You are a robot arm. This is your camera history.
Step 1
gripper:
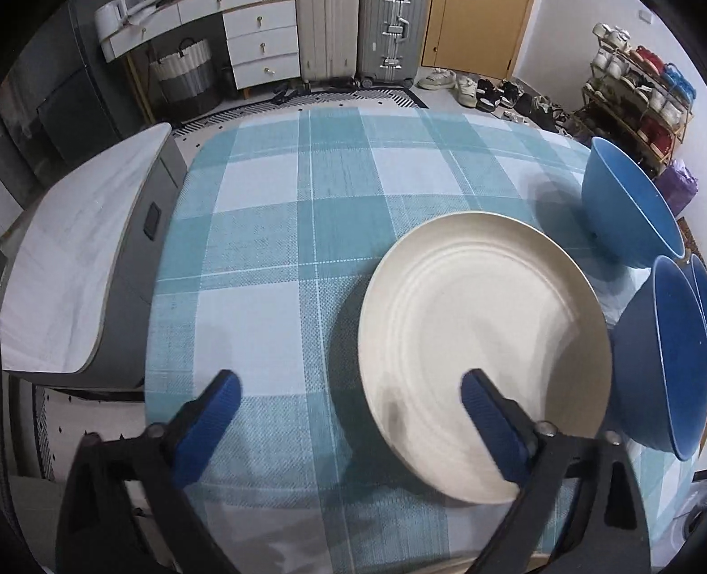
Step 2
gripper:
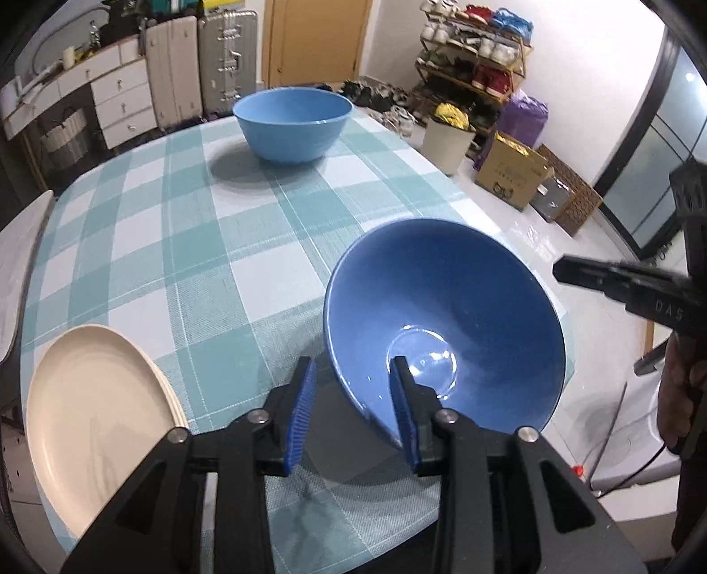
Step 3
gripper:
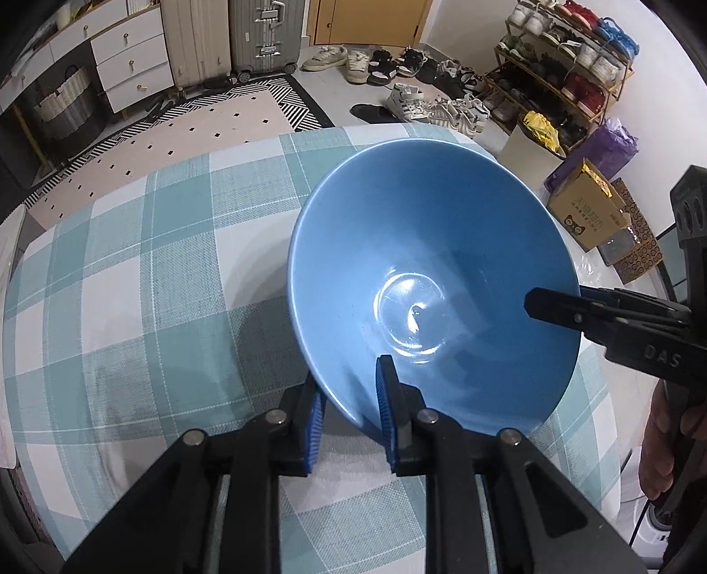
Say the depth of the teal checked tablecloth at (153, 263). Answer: 7.2 inches
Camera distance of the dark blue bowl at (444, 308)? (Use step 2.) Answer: 8.7 inches
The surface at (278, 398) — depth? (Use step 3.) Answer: 6.5 inches
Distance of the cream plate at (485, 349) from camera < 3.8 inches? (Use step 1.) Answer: nope
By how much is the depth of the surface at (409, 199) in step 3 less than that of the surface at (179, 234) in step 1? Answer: 1.3 inches
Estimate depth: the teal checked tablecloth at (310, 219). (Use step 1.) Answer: 8.1 inches
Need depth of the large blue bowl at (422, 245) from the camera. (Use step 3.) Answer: 7.2 inches
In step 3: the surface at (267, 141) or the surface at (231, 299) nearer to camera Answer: the surface at (231, 299)
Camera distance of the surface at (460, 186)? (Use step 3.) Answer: 6.4 inches
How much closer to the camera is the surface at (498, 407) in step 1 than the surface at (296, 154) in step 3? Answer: 6.8 inches
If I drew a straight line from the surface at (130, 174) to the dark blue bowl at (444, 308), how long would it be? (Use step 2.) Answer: 20.0 inches
